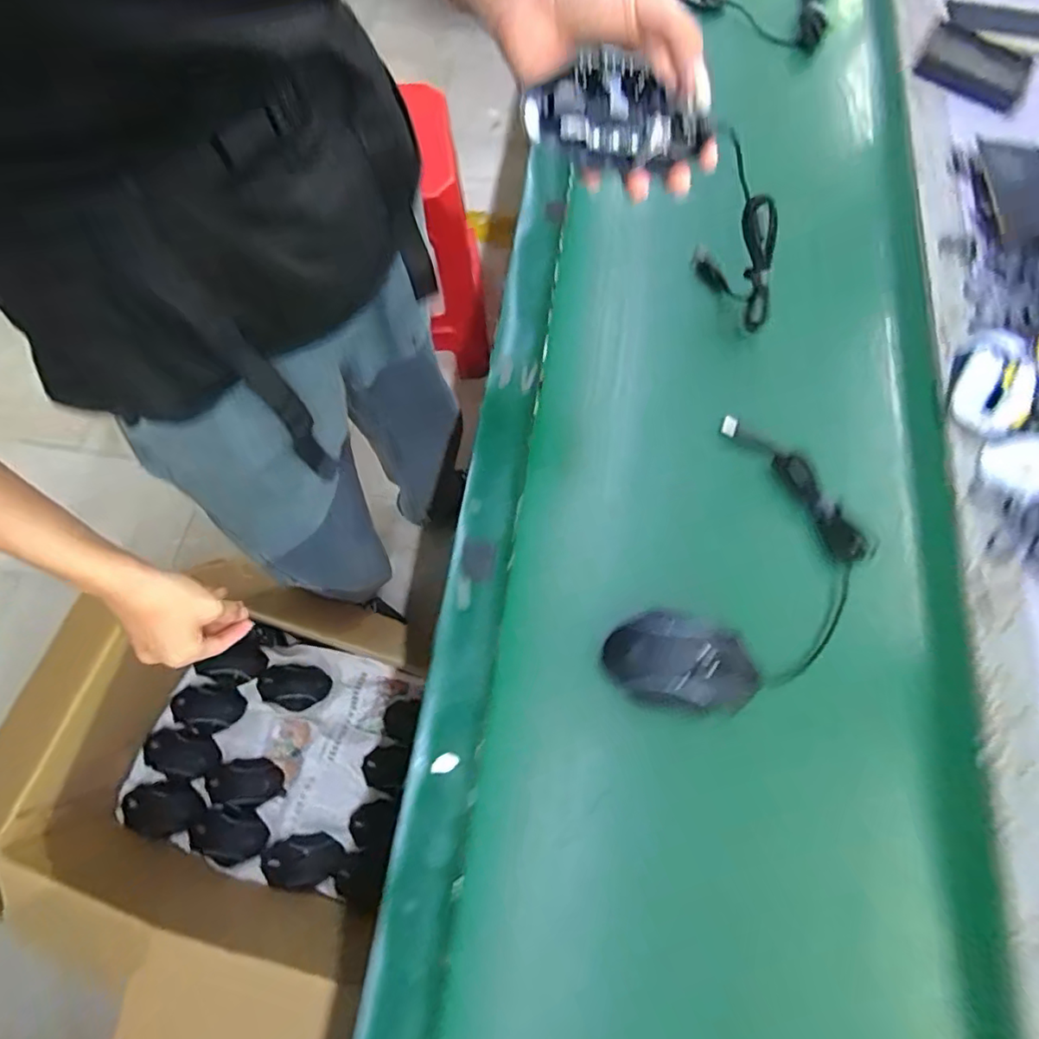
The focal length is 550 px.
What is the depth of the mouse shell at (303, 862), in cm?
85.9
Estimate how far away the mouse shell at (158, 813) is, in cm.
85.5
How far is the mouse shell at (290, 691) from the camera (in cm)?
96.8
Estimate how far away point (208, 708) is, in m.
0.92
